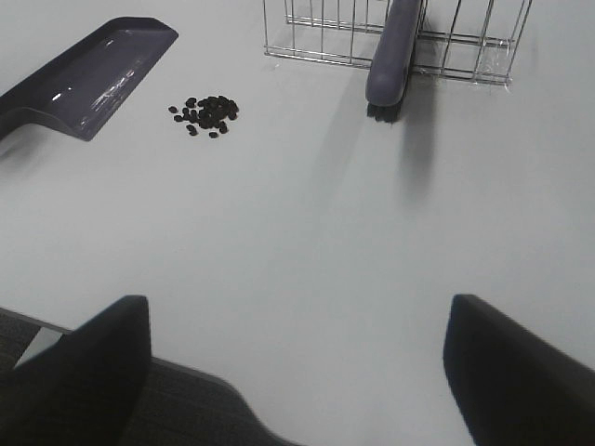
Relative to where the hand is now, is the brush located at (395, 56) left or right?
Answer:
right
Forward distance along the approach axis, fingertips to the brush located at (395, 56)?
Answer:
26.9 cm
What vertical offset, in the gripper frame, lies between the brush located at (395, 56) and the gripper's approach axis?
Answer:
up 5.3 cm
